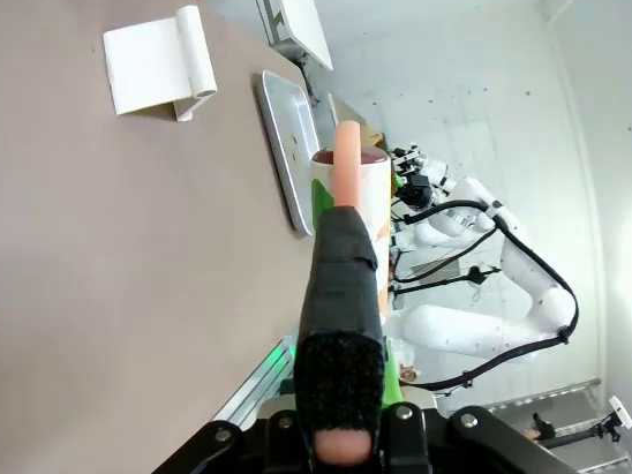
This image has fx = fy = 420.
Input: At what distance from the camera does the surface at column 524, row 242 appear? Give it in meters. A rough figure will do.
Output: 1.03 m
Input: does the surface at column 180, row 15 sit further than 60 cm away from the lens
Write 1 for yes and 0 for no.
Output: 0
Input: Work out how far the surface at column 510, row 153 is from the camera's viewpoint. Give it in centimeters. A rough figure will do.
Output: 361 cm
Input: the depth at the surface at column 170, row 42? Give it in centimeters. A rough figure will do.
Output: 41 cm
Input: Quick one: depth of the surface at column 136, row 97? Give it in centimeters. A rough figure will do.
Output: 40 cm
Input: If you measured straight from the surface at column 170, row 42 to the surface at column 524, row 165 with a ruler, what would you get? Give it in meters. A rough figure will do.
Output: 3.85 m
